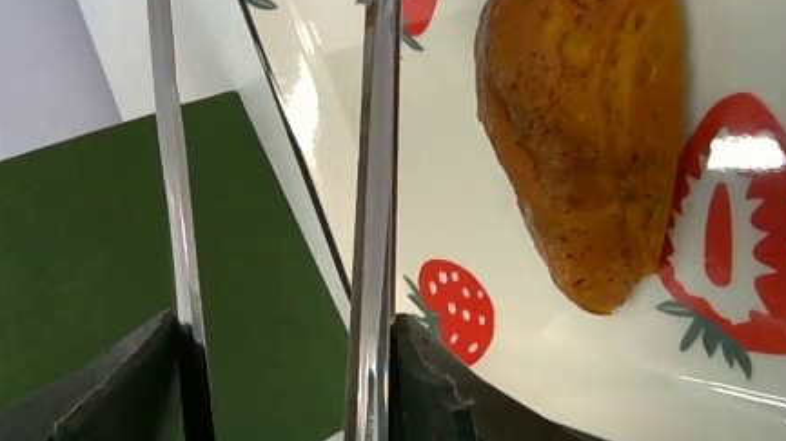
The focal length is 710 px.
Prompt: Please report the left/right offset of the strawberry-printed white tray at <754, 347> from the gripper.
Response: 4.2 in right

